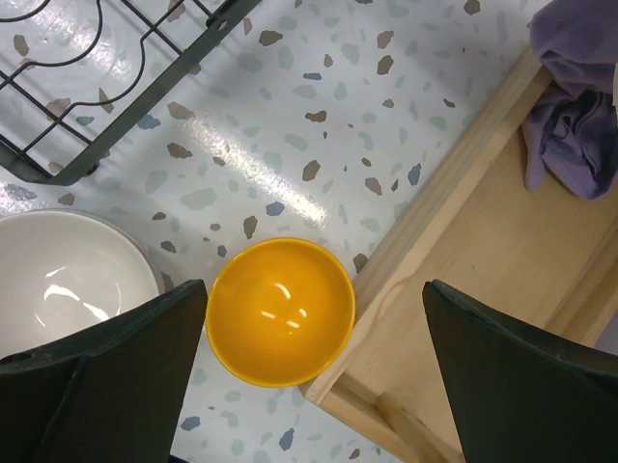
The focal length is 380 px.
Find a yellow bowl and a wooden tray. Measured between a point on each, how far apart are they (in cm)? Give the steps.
Yellow bowl: at (282, 303), depth ≈ 31.1 cm
Wooden tray: at (533, 255), depth ≈ 40.6 cm
Gap across the image ≈ 26.4 cm
Depth gap = 40.6 - 31.1 = 9.5 cm
Straight-line distance = √(gap across the image² + depth gap²) = √(26.4² + 9.5²) = 28.1 cm
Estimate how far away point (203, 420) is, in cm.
32.4
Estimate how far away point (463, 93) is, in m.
0.368
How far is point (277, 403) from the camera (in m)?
0.342
